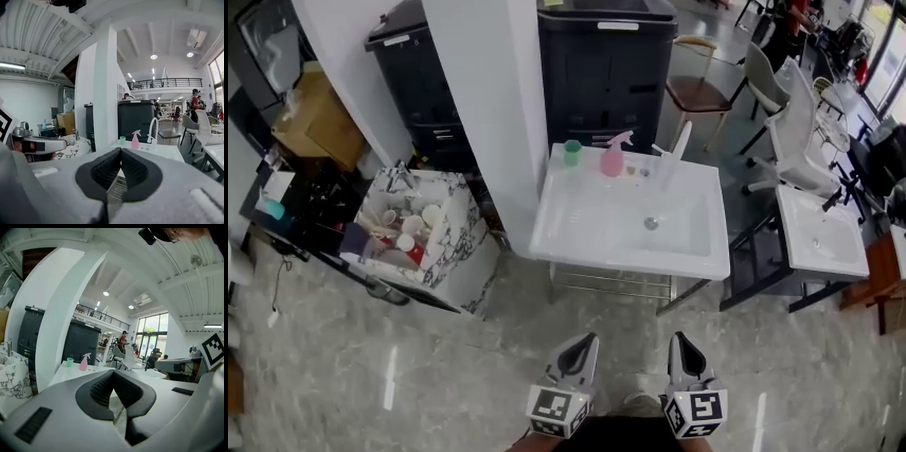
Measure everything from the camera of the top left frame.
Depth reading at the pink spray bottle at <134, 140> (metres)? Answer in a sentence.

Measured from the camera, the pink spray bottle at <134, 140> is 0.71 m away.

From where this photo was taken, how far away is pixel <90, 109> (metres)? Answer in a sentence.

The distance between the camera and pixel <90, 109> comes out to 1.35 m.

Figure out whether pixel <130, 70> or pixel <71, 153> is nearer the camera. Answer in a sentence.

Comparing pixel <71, 153> and pixel <130, 70>, the smaller distance from the camera belongs to pixel <71, 153>.

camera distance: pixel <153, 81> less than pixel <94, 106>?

nope

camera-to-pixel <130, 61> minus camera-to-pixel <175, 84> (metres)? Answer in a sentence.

Subtracting the depth of pixel <175, 84> from that of pixel <130, 61> gives 1.23 m.

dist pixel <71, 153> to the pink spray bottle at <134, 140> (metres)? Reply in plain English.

Straight-line distance, pixel <71, 153> to the pink spray bottle at <134, 140>: 0.72 m.

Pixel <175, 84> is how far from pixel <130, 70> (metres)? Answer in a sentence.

Pixel <130, 70> and pixel <175, 84> sit about 4.06 m from each other.

